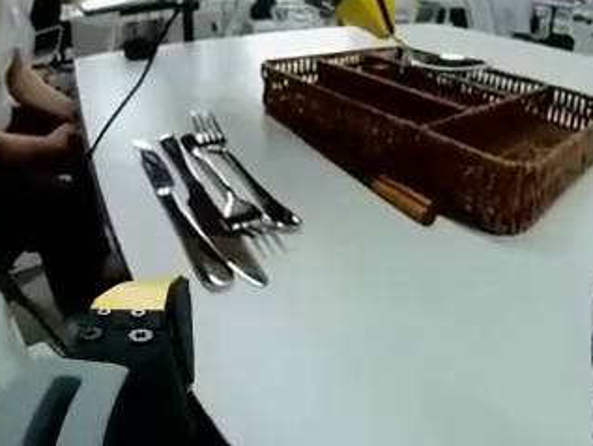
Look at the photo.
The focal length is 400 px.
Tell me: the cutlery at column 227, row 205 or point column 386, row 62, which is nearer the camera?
The cutlery at column 227, row 205.
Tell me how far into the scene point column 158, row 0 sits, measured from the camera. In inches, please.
Approximately 32.9 in.
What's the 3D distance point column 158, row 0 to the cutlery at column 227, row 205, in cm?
Approximately 80.8 cm.
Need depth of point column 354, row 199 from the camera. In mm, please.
Approximately 295 mm.
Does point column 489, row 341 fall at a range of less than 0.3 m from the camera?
Yes.
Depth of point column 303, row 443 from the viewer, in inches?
Approximately 5.7 in.
